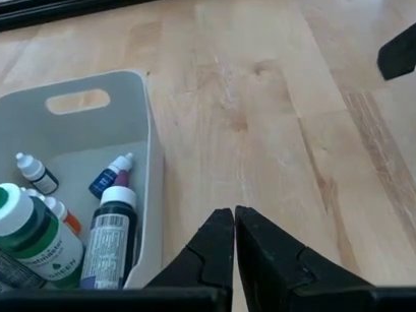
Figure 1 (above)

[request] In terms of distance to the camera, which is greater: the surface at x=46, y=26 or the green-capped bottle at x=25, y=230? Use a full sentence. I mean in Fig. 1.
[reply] In terms of distance to the camera, between the surface at x=46, y=26 and the green-capped bottle at x=25, y=230 the larger belongs to the surface at x=46, y=26.
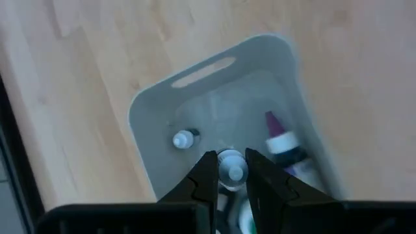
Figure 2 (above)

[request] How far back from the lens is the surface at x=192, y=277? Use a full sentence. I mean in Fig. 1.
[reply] The surface at x=192, y=277 appears at a camera distance of 6.2 cm.
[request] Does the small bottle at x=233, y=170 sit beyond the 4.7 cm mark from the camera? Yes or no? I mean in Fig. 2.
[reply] Yes.
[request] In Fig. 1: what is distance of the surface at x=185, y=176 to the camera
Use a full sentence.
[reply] From where the picture was taken, the surface at x=185, y=176 is about 29.1 cm away.
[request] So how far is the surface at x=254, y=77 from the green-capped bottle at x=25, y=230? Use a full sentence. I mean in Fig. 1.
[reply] The vector from the surface at x=254, y=77 to the green-capped bottle at x=25, y=230 has a length of 26.6 cm.
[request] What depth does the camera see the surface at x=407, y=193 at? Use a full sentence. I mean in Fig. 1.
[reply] Along the camera's viewing axis, the surface at x=407, y=193 is 24.7 cm out.
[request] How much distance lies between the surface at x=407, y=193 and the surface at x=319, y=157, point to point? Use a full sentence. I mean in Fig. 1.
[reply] The distance separating the surface at x=407, y=193 and the surface at x=319, y=157 is roughly 6.8 cm.
